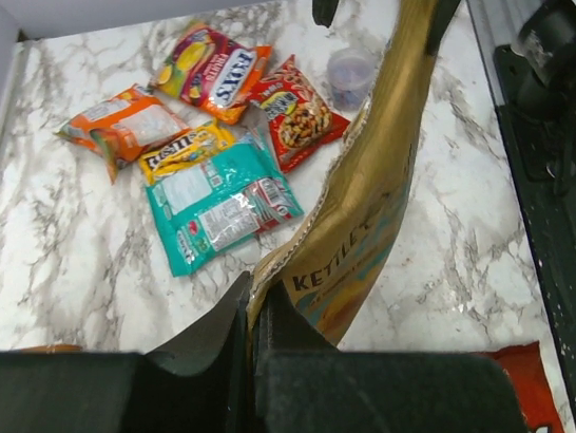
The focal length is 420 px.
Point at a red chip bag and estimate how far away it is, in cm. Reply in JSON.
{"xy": [303, 124], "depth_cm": 50.4}
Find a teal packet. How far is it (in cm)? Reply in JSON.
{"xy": [212, 205], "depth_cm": 49.6}
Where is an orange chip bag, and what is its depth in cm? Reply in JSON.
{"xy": [130, 124], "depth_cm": 54.5}
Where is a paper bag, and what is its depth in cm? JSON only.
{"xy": [329, 266], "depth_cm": 14.4}
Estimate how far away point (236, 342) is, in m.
0.09
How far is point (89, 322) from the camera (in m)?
0.51
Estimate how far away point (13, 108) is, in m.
0.66
